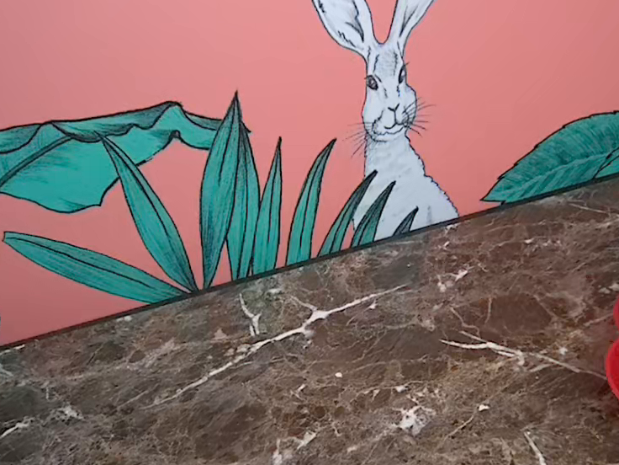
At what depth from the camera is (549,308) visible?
1.795 feet

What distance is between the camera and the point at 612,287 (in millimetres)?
555

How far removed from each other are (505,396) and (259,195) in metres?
0.340

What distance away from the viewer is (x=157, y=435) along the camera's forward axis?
0.502 meters

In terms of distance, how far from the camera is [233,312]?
0.619 metres

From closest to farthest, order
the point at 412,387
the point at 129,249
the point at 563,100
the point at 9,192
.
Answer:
the point at 412,387, the point at 9,192, the point at 129,249, the point at 563,100

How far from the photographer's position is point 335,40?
607 mm

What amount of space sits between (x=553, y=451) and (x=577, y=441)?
0.022 metres

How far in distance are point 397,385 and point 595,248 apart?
285mm

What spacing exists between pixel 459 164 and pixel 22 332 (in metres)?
0.540

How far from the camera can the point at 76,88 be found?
56.9cm

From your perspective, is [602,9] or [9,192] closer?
[9,192]

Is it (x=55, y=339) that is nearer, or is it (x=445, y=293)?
(x=445, y=293)

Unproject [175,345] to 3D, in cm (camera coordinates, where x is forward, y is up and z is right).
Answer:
(59.1, -11.2, -13.6)

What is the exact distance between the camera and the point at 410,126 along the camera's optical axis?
2.189 ft

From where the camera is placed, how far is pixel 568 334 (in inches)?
20.30

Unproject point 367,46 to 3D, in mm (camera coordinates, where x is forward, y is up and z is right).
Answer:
(616, 174, 64)

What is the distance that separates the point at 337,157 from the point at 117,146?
23.0cm

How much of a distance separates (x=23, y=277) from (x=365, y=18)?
17.20 inches

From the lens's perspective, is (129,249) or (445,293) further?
(129,249)

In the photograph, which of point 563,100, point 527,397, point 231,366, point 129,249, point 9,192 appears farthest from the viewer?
point 563,100

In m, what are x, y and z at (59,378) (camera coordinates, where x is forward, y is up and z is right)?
(0.582, -0.140, -0.248)

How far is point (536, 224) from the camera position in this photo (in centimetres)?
65.9
